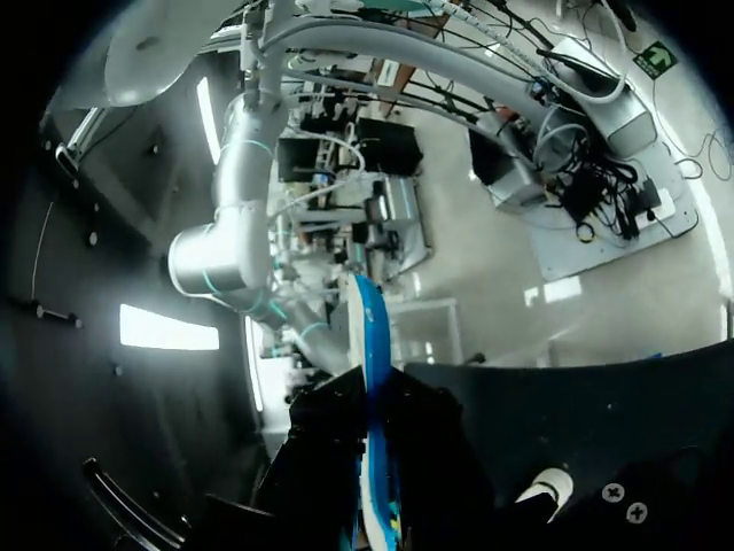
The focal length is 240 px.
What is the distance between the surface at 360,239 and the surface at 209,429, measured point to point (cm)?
~407 centimetres
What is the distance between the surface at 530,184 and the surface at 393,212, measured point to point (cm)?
~125 centimetres
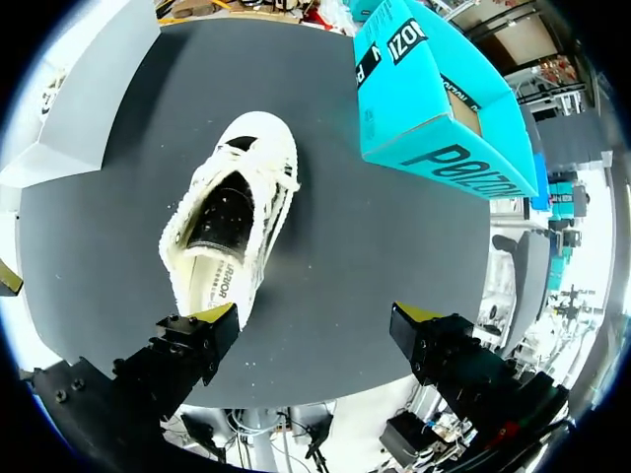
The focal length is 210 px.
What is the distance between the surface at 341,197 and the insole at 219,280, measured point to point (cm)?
~18 centimetres
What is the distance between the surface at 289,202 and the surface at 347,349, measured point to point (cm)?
~23 centimetres
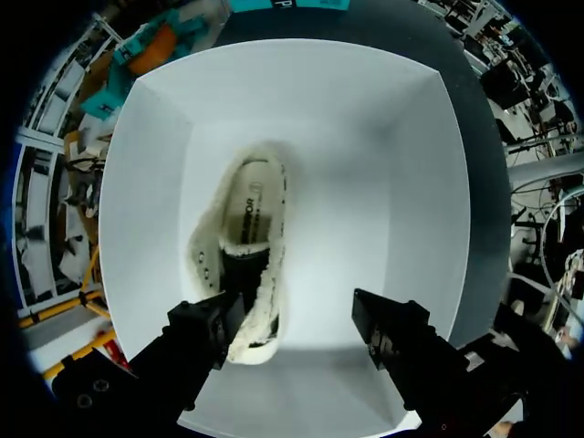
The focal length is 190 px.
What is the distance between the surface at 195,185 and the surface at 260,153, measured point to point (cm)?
~10 centimetres
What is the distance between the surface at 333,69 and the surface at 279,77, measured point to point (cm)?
~5 centimetres
